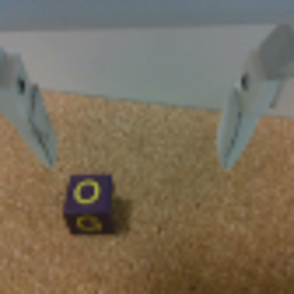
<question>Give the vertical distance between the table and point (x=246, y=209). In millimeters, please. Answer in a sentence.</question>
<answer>Its height is 0 mm.</answer>
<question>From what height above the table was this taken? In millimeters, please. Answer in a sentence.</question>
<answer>It's 269 mm up.</answer>
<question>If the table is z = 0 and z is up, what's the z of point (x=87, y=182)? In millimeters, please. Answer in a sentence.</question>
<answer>Its height is 34 mm.</answer>
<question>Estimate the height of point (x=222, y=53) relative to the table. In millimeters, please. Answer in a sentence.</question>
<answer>Its height is 34 mm.</answer>
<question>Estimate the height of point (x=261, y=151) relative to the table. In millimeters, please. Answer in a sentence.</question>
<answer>It's 0 mm up.</answer>
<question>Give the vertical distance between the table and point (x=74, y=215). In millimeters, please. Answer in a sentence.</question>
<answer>Its height is 31 mm.</answer>
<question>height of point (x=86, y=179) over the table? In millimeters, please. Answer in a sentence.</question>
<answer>It's 34 mm up.</answer>
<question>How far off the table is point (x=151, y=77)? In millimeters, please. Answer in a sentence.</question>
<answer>It's 18 mm up.</answer>
